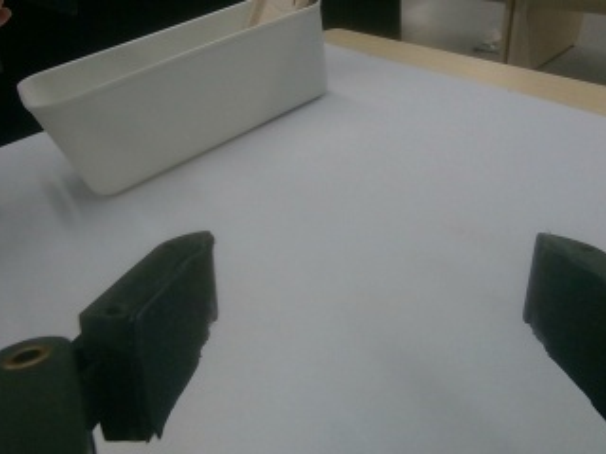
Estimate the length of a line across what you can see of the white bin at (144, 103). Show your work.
Actual size ≈ 25.7 cm
Edge pixels: (55, 139), (322, 48)
Size in pixels = √((322 - 55)² + (139 - 48)²) = 282 px
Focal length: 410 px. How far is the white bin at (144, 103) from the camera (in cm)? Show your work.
Distance = focal length · actual size / size in pixels = 410 · 25.7 / 282 = 37.4 cm
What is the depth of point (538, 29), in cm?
174.2
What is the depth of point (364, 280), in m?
0.259
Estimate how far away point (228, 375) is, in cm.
22.5
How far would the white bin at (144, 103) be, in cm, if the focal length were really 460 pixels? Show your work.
Distance = focal length · actual size / size in pixels = 460 · 25.7 / 282 = 41.9 cm
